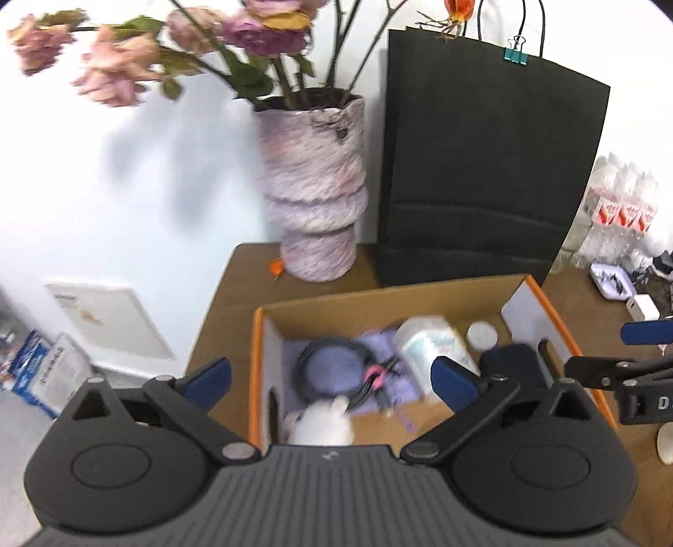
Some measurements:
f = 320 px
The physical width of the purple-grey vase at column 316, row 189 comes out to 12.4 cm.
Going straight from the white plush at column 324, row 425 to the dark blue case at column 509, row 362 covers 21.1 cm.
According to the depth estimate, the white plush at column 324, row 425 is 25.0 cm from the camera.
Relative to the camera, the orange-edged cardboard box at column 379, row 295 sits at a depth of 33.3 cm.
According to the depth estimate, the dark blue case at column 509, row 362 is 30.0 cm from the camera.
